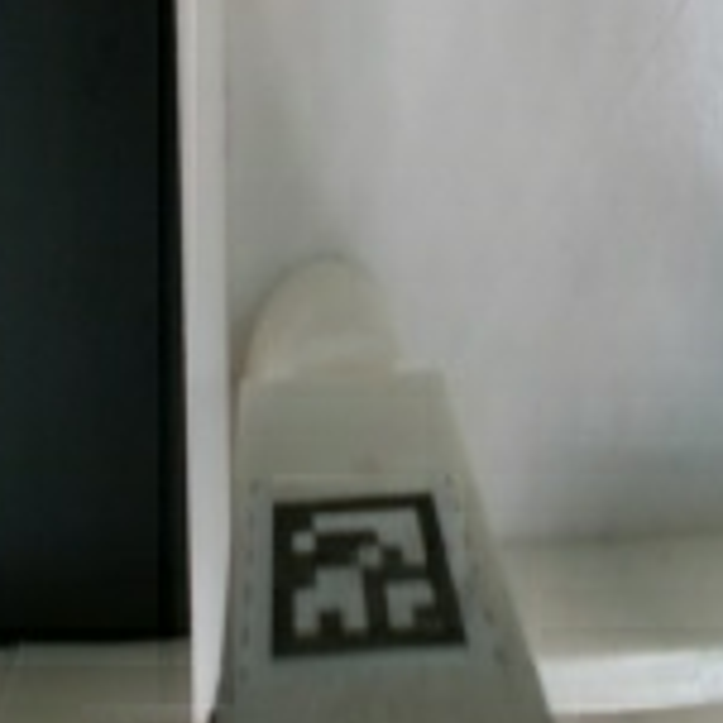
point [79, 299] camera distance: 14cm
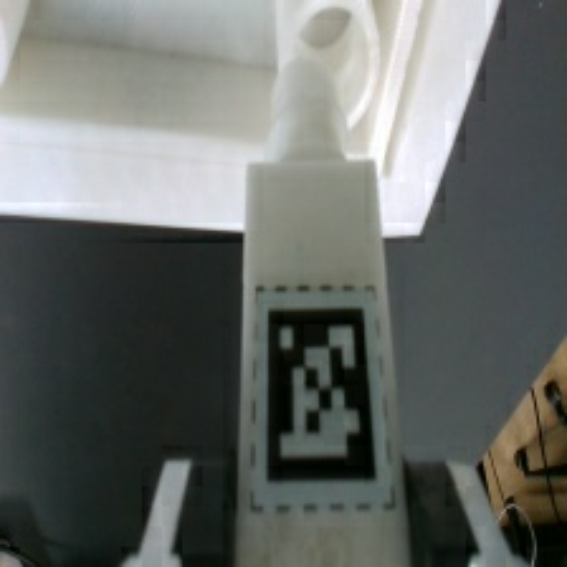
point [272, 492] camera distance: 7cm
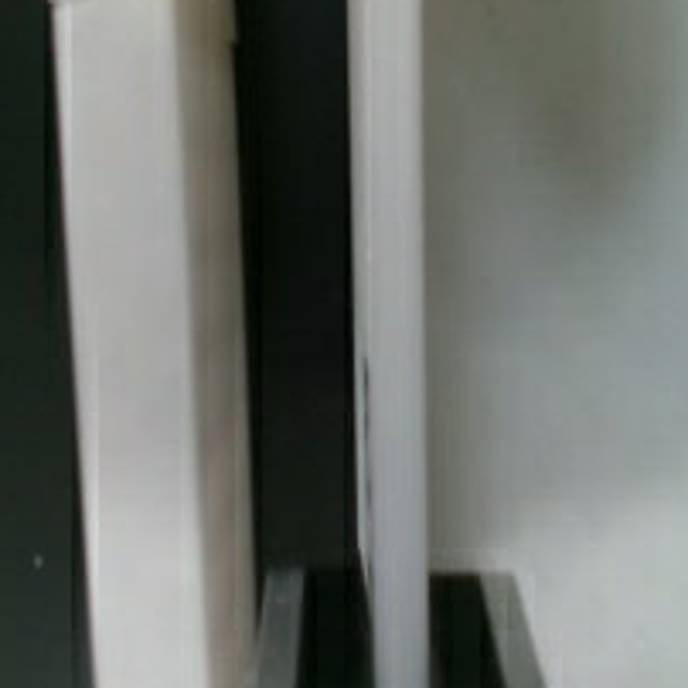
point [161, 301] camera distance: 9cm
